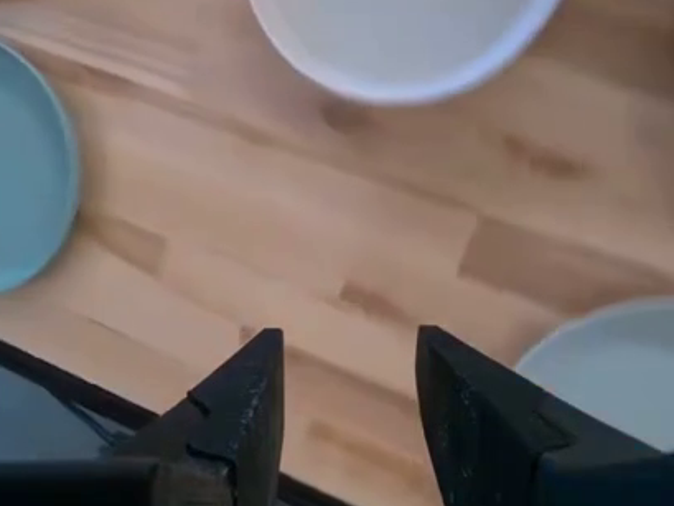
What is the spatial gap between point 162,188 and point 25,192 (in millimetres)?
111

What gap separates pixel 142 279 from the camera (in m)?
0.382

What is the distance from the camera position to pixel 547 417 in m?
0.069

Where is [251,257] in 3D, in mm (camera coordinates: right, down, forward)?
(-60, 4, 366)

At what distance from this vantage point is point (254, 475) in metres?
0.068

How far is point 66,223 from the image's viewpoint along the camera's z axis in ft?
1.215

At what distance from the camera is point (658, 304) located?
32.6 centimetres

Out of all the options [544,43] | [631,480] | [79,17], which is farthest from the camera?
[79,17]

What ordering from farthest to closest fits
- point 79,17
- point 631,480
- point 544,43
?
1. point 79,17
2. point 544,43
3. point 631,480

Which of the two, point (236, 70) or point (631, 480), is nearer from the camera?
point (631, 480)

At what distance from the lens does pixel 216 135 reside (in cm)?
35.6

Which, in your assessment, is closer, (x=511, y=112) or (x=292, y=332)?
(x=511, y=112)

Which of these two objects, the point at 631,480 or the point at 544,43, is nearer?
the point at 631,480

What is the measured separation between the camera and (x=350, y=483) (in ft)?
1.250

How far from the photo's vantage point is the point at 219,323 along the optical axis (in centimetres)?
37.8

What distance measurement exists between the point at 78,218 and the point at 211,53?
157 millimetres

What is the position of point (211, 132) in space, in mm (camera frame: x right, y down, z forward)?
(-85, -81, 356)

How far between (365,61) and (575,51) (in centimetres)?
12.0

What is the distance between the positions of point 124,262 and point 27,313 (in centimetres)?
10.1

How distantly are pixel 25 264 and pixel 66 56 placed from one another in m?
0.157

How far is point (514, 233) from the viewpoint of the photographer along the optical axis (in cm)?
33.5

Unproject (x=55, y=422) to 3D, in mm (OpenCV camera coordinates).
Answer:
(-231, 139, 415)
